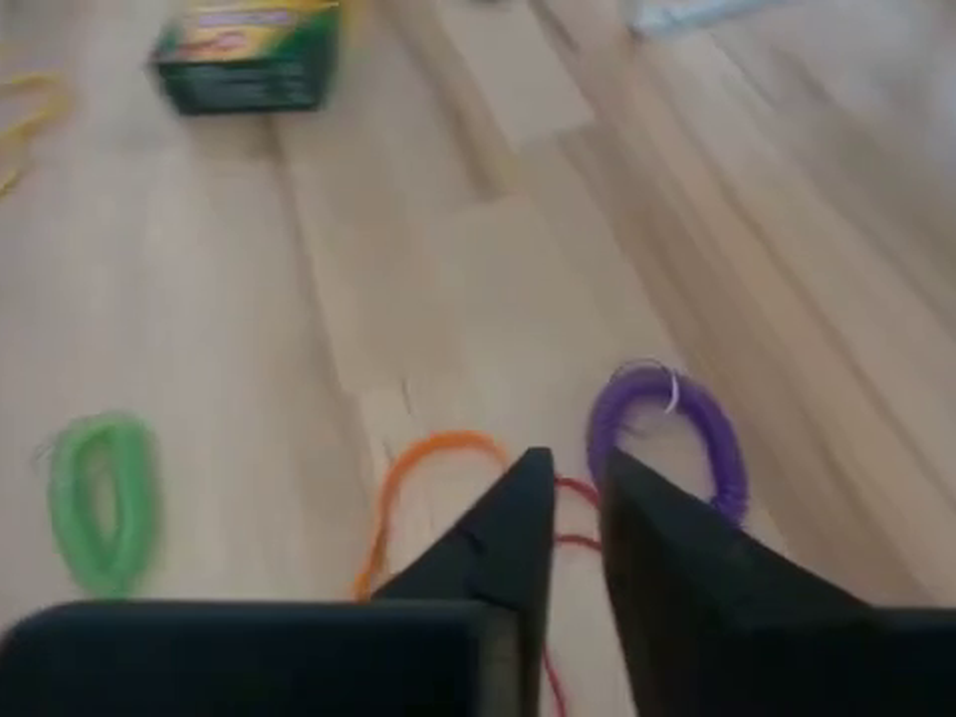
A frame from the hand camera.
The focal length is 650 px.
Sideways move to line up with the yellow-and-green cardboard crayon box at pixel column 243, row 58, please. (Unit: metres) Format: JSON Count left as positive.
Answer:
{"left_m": 0.134}
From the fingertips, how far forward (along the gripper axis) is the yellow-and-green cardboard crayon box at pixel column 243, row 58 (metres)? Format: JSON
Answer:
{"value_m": 0.215}
